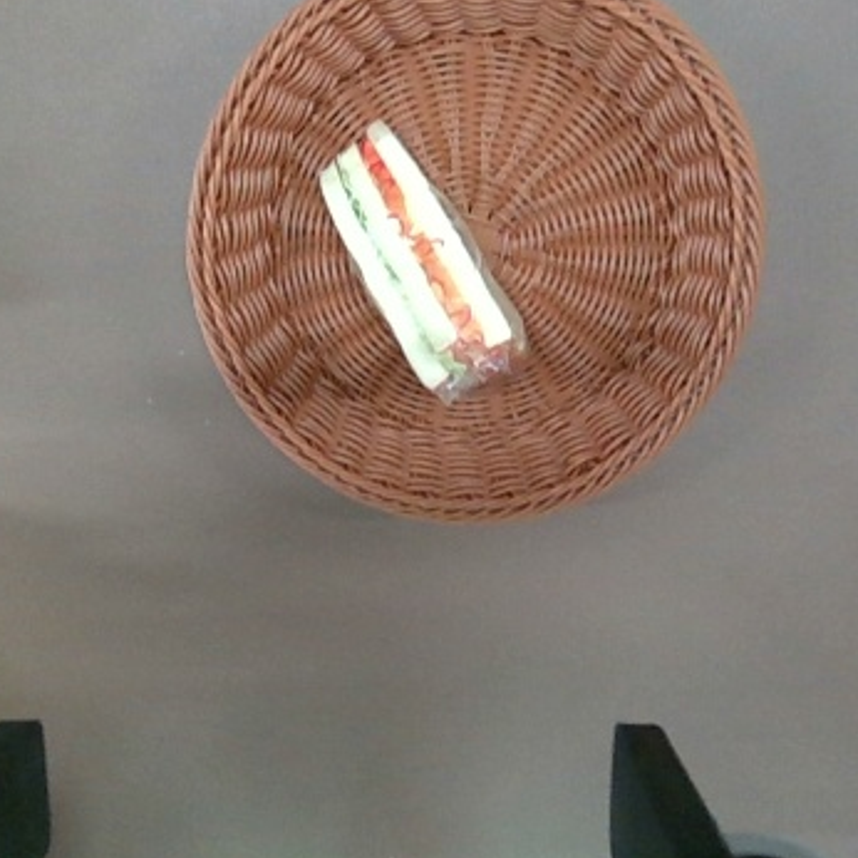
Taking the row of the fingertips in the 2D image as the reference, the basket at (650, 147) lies above it.
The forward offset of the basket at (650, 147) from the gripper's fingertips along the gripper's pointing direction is 38 cm.
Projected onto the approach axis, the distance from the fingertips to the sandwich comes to 30 cm.
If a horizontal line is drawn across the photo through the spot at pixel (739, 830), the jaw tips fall above it.
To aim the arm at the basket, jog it 14 cm to the right and 14 cm up.
